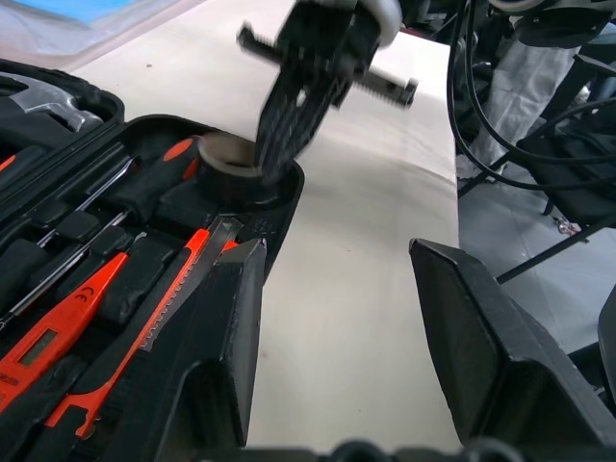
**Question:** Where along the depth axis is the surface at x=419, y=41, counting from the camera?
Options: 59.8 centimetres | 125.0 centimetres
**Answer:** 59.8 centimetres

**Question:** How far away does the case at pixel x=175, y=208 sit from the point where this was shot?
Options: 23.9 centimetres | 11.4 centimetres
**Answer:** 23.9 centimetres

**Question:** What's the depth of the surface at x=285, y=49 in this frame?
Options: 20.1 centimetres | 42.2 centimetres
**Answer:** 20.1 centimetres

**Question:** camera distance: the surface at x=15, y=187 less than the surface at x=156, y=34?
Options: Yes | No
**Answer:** Yes

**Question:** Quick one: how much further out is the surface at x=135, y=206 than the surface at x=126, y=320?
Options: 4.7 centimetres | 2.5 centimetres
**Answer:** 4.7 centimetres

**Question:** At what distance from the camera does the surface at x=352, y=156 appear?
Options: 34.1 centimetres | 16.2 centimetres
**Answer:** 34.1 centimetres

